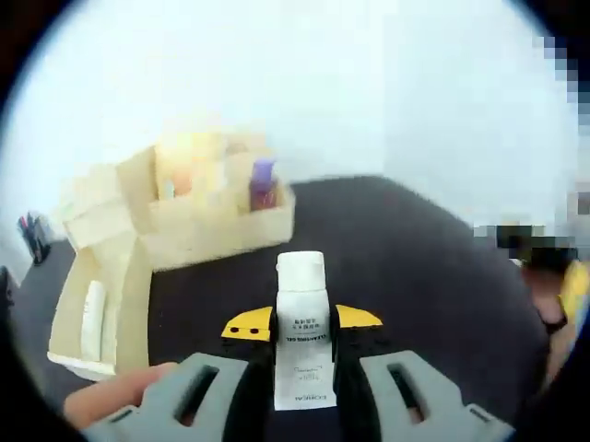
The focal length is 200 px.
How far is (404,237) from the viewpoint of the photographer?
0.306m

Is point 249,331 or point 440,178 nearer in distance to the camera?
point 249,331

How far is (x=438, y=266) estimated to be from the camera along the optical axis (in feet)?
0.785

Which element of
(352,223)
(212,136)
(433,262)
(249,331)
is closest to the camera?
(249,331)

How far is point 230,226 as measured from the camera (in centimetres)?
23.9

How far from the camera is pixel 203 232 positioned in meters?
0.225

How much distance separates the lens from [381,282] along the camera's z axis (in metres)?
0.222

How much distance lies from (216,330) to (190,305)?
0.047m

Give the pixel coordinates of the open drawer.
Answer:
(97,308)

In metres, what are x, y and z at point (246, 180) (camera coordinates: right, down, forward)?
(-0.093, -0.073, 0.334)

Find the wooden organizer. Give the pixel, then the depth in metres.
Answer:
(185,215), 0.265 metres

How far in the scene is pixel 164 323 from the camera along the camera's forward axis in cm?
15.4

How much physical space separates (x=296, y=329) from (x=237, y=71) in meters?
0.424

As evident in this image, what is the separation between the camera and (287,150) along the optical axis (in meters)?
0.437

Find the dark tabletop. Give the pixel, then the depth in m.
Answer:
[415,267], 0.241 m

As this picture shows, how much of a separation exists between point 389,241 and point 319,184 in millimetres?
254

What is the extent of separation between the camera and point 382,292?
208mm

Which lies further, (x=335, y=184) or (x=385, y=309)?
(x=335, y=184)

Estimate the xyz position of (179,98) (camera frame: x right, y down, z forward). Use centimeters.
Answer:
(-23.3, -23.8, 27.1)

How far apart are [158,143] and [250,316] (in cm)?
32.0
